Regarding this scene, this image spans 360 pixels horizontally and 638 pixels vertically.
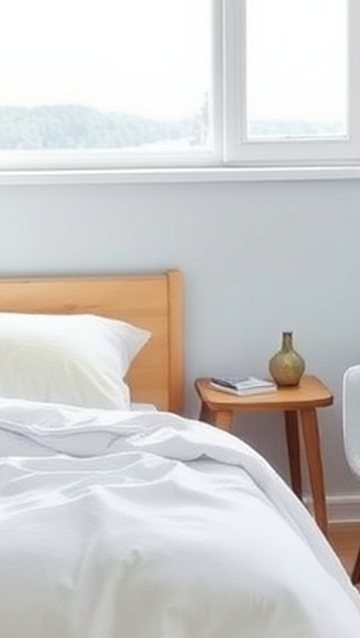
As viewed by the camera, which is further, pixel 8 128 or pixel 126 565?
pixel 8 128

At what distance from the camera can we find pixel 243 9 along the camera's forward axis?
486 centimetres

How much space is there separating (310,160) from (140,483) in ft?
6.24

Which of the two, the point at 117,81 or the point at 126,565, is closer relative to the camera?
the point at 126,565

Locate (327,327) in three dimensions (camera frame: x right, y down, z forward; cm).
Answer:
(40, 2, 489)

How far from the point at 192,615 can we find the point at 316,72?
2.44m

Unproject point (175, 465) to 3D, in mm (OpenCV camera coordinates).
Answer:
(-8, 275, 3347)

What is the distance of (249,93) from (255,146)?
15 cm

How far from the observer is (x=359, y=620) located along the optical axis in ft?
9.63

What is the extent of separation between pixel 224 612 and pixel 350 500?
220cm

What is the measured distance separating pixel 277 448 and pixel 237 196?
706mm

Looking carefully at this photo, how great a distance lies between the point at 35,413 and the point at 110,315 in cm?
105

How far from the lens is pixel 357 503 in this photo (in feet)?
16.2

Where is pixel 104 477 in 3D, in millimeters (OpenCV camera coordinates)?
(-140, 293, 3299)

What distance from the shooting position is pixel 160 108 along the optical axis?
4.90 metres

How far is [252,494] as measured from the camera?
3291 mm

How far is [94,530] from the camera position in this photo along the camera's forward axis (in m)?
2.93

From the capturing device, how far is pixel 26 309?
4702 mm

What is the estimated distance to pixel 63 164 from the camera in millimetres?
4850

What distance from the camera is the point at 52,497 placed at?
3.18m

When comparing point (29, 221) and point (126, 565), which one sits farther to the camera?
point (29, 221)
